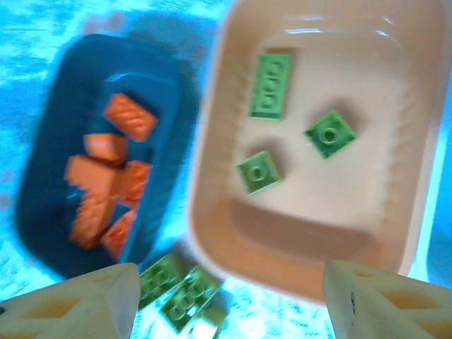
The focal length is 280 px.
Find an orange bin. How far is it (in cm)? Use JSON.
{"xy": [304, 254], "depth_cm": 24.9}
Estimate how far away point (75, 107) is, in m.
0.324
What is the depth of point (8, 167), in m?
0.411
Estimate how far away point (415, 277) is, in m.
0.223
